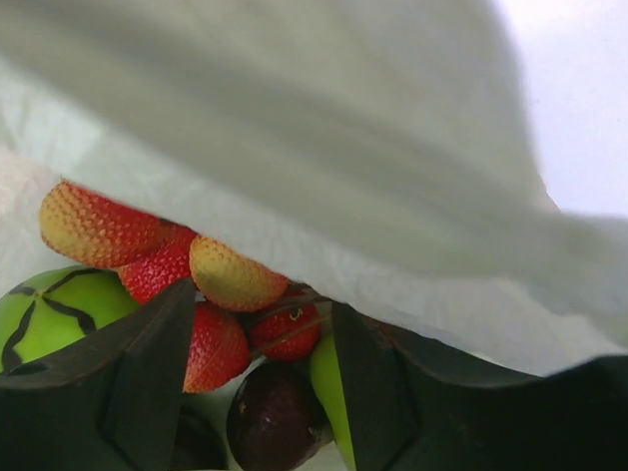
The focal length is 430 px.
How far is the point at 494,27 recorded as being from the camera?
24.9 centimetres

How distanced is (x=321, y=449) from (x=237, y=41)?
206 millimetres

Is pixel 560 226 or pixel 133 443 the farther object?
pixel 560 226

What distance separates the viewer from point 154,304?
0.370 ft

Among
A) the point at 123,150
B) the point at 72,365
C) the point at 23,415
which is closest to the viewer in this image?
the point at 23,415

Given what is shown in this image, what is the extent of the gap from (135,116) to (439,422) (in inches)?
6.97

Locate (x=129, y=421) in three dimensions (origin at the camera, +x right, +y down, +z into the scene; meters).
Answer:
(-0.035, 0.035, 0.078)

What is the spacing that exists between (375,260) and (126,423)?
0.150 metres

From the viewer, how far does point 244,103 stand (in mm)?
219

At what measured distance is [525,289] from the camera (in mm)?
247

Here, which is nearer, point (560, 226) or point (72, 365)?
point (72, 365)

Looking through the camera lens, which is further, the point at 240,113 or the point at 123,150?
the point at 240,113

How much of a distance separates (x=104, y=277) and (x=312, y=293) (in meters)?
0.094

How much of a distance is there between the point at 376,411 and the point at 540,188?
8.02 inches

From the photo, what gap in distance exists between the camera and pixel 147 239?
6.07 inches

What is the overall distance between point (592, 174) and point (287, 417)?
21.2 cm

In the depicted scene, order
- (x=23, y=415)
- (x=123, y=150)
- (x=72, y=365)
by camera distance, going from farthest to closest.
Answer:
(x=123, y=150)
(x=72, y=365)
(x=23, y=415)

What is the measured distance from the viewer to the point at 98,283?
0.170m

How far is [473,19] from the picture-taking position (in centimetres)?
24.6

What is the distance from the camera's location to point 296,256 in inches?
7.38

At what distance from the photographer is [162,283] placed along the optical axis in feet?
0.533

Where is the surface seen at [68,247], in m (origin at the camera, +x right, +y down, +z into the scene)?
(-0.085, 0.004, 0.141)

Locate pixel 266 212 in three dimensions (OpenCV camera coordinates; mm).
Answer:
(-21, -10, 189)
